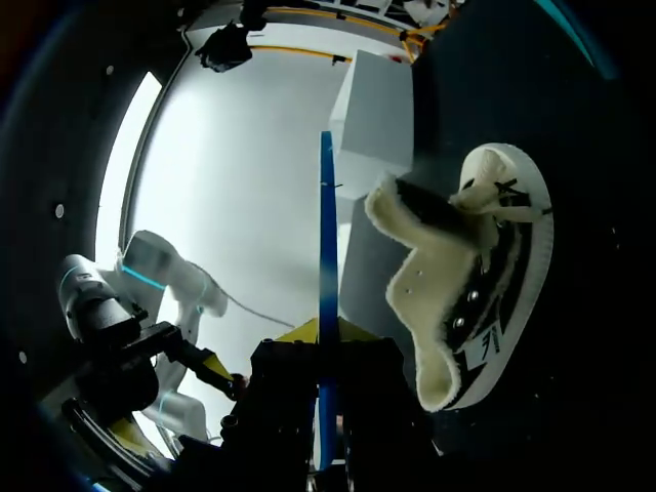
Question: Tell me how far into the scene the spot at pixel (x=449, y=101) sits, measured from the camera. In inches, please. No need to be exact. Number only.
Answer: 10

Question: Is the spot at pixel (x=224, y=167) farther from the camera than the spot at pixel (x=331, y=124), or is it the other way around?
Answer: spot at pixel (x=224, y=167)

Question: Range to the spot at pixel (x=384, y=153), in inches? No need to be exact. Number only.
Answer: 14

